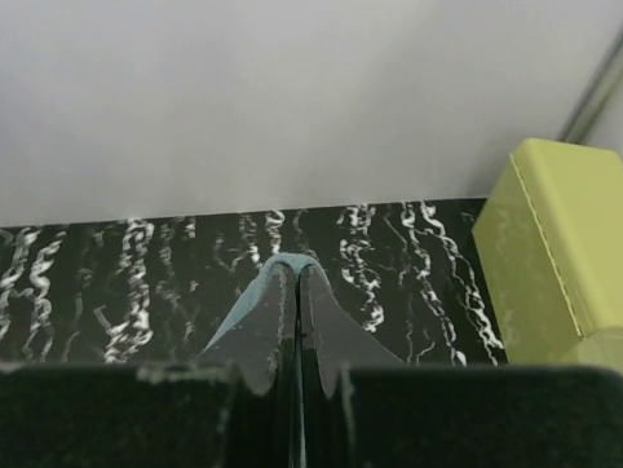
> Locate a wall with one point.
<210, 26>
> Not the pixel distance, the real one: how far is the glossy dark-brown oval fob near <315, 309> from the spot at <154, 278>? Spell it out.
glossy dark-brown oval fob not found
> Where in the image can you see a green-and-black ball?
no green-and-black ball in this image
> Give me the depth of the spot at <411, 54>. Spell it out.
six hundred twenty millimetres
